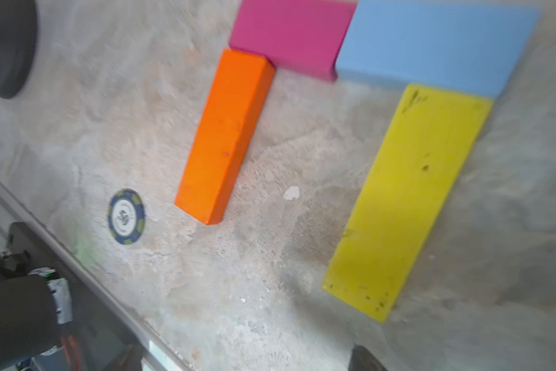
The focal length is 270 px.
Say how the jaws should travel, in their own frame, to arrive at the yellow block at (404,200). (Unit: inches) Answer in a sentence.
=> The fingertips will meet the yellow block at (404,200) after a gripper-frame move of 2.5 inches right, 1.6 inches up and 1.4 inches forward.
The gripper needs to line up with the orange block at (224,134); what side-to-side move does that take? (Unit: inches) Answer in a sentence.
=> The off-center distance of the orange block at (224,134) from the gripper centerline is 0.4 inches left.
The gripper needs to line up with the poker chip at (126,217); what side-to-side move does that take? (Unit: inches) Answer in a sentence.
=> The off-center distance of the poker chip at (126,217) from the gripper centerline is 3.6 inches left.
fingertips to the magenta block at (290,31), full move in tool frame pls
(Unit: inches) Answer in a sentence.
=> In the end effector's frame, the offset from the fingertips to the magenta block at (290,31) is 0.9 inches right, 3.9 inches up and 3.5 inches forward.
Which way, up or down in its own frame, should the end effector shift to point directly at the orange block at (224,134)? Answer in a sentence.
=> For pointing at the orange block at (224,134), the required vertical shift in the tool frame is up.
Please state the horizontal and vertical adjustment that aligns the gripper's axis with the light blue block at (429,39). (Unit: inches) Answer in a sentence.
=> The sideways and vertical offset from the gripper's axis to the light blue block at (429,39) is 2.8 inches right and 3.7 inches up.
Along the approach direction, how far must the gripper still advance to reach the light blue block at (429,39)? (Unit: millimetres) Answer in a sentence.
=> The remaining forward travel before the fingers are even with the light blue block at (429,39) is 56 millimetres.
